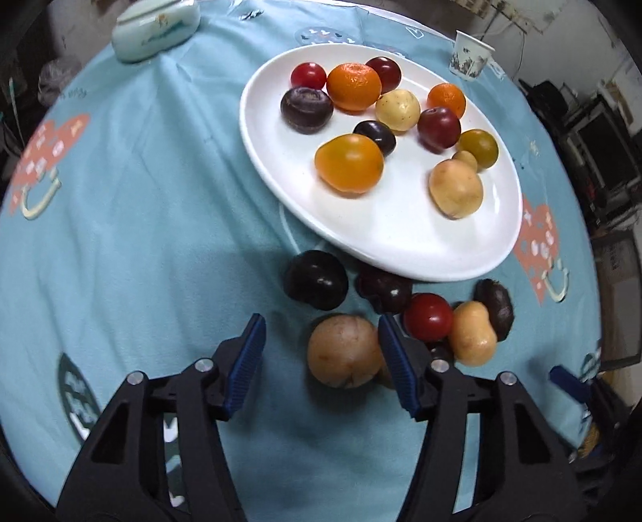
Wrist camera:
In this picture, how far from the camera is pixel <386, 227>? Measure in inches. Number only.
6.3
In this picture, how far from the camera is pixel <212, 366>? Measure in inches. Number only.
2.8
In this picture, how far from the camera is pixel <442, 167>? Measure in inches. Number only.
6.2
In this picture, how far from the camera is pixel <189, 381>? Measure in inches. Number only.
2.5
